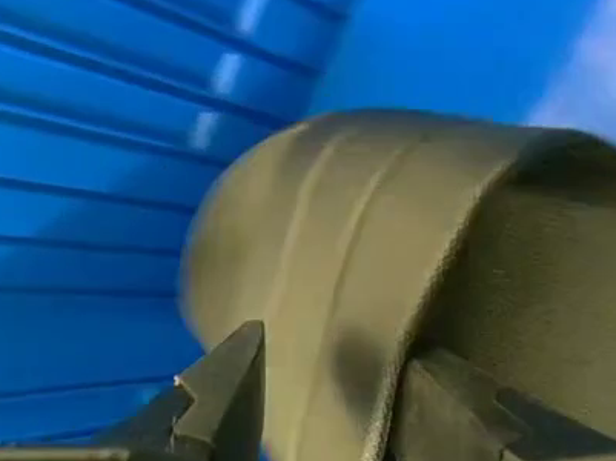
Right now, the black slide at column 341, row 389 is 12 mm from the gripper tips.
